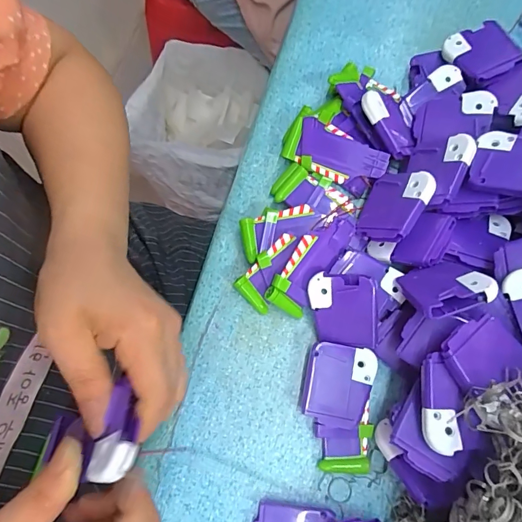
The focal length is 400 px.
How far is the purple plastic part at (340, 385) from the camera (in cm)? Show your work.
Edges: (345, 346), (330, 428)
Actual size ≈ 6.6 cm
Apparent size = √((345 - 330)² + (428 - 346)²) = 83 px
Depth = focal length × actual size / apparent size = 400 × 6.6 / 83 = 31.8 cm
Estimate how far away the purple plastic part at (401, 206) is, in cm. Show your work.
Edges: (419, 171), (372, 240)
Actual size ≈ 6.8 cm
Apparent size = √((419 - 372)² + (240 - 171)²) = 83 px
Depth = focal length × actual size / apparent size = 400 × 6.8 / 83 = 32.8 cm
